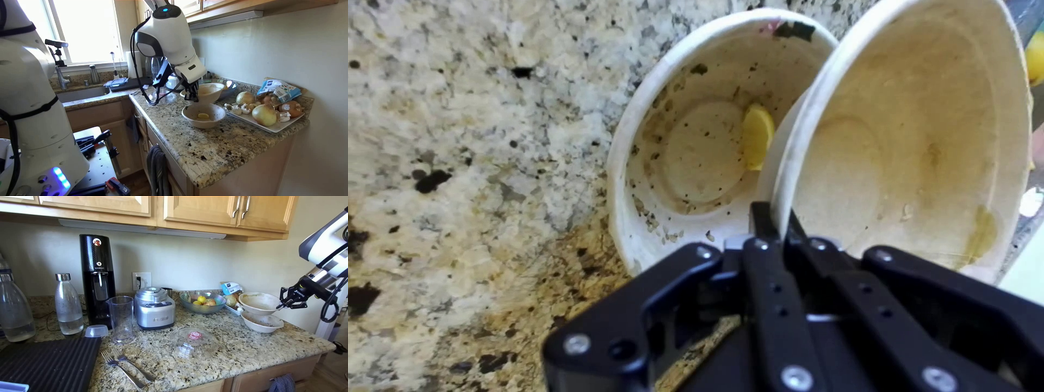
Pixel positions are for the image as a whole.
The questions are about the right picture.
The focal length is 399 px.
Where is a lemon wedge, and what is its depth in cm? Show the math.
Location: (757, 137)
Edges: (757, 104), (757, 170)
Span in the image = 170 - 104 = 66 px
Physical span ~ 5.4 cm
Distance from the camera = focal length * physical span / span in the image = 399 * 5.4 / 66 = 32.6 cm
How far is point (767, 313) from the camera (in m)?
0.088
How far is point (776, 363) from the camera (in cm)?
7.3
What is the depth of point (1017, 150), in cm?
21.5
